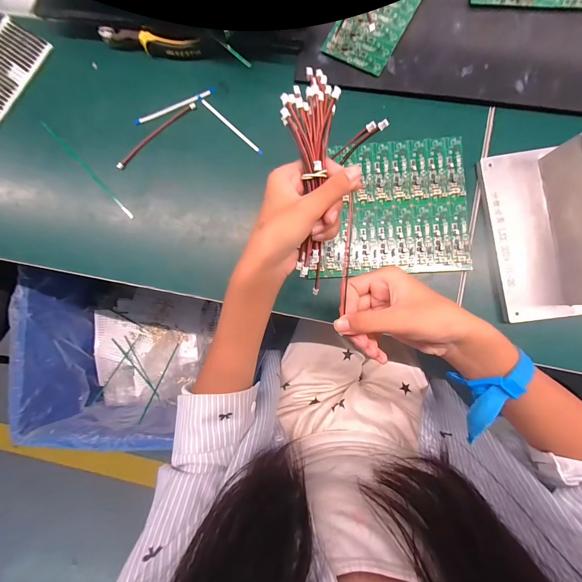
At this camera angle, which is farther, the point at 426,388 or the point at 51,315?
the point at 51,315

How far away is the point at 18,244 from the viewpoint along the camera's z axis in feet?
1.267

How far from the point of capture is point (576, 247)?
0.983 feet

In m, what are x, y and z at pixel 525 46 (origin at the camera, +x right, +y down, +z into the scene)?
(0.290, -0.302, 0.345)

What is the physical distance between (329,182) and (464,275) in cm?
22.6

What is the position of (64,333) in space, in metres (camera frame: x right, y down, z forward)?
(-0.478, 0.090, 0.590)

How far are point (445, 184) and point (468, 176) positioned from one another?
3.2 cm

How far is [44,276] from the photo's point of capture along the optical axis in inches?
21.70

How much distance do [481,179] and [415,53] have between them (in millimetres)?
184

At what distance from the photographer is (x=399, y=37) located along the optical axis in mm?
353

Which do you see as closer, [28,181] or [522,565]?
[522,565]

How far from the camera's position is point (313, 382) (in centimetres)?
46.7

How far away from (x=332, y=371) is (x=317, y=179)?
331 millimetres

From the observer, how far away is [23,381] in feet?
1.701

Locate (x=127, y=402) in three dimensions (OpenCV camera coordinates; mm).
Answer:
(-388, 266, 663)

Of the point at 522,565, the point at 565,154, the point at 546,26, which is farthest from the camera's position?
the point at 546,26

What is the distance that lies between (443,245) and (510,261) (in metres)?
0.079

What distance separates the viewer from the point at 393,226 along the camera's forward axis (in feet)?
1.141

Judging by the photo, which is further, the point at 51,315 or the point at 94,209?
the point at 51,315

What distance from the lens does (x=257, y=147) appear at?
368mm

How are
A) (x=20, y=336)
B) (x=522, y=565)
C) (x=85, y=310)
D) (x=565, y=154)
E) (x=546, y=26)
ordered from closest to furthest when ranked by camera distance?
(x=522, y=565), (x=565, y=154), (x=546, y=26), (x=20, y=336), (x=85, y=310)

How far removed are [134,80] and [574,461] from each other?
649 mm

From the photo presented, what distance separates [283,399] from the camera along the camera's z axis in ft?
1.517
